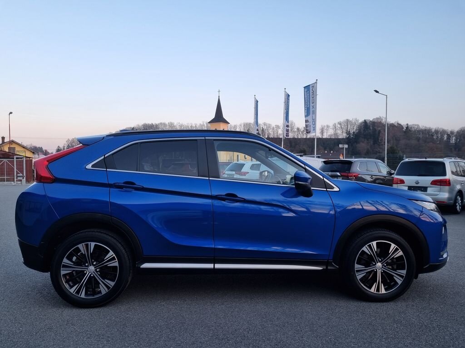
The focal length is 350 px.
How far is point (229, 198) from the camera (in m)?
3.172
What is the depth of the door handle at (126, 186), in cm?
311.6
